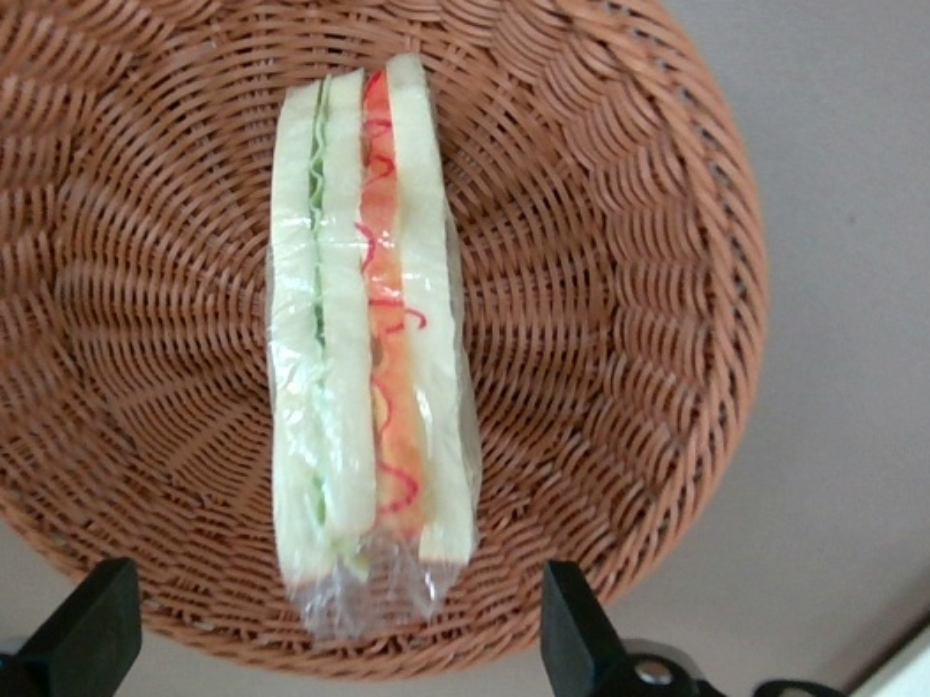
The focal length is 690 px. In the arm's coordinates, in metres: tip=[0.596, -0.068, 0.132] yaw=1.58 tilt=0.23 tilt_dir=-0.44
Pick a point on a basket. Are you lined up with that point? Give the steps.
Basket: pixel (76, 187)
Where the gripper would land: (351, 547)
Error right in the image ≈ -0.120 m
Error up in the image ≈ 0.072 m
Image right, in the arm's axes = (cos(yaw), sin(yaw)) = (cos(1.58), sin(1.58)) = (-0.009, 1.000)
Image up, in the arm's axes = (-sin(yaw), cos(yaw)) = (-1.000, -0.009)
Move = error right · image right + error up · image up = -0.120 · (-0.009, 1.000) + 0.072 · (-1.000, -0.009) = (-0.071, -0.121) m
Target = tip + move = (0.596, -0.068) + (-0.071, -0.121) = (0.525, -0.189) m
Length of the move = √((-0.071)² + (-0.121)²) = 0.140 m
Lined up (within 0.02 m)? 0.140 ≥ 0.02, so no
